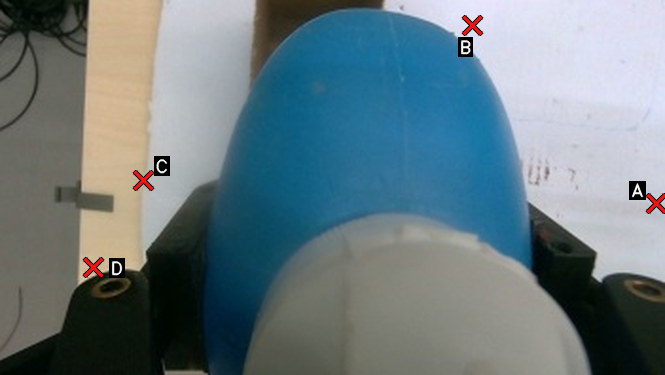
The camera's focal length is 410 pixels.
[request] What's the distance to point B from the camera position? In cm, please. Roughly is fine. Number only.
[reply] 49
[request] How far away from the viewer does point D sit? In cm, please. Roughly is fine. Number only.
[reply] 50
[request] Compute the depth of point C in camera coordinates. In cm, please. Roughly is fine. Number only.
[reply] 49
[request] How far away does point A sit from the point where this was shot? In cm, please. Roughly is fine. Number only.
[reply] 54
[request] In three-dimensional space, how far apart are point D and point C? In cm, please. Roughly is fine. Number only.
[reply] 13
